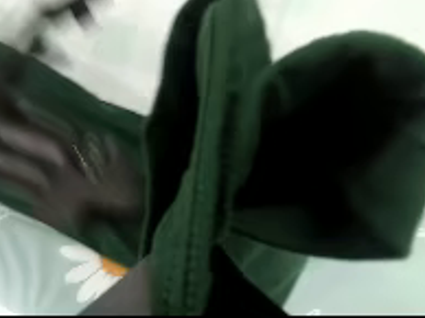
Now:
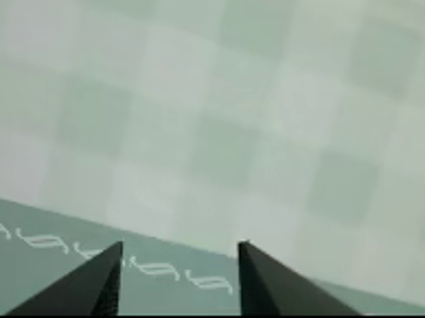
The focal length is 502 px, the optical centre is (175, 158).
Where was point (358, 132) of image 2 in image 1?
out of view
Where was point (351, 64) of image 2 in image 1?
out of view
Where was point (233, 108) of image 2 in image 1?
out of view
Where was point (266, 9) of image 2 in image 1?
out of view
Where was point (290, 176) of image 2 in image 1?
out of view
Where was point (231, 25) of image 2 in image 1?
out of view
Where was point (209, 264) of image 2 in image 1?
out of view
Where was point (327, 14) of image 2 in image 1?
out of view
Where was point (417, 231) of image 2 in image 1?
out of view
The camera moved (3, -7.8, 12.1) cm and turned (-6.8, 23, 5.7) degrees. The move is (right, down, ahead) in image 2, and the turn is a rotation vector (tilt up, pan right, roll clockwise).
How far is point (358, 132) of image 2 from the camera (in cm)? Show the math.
Same point in image 1: out of view, so can't triangulate
Estimated depth: about 31.4 cm
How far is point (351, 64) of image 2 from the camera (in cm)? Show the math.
Same point in image 1: out of view, so can't triangulate
Estimated depth: about 30.8 cm
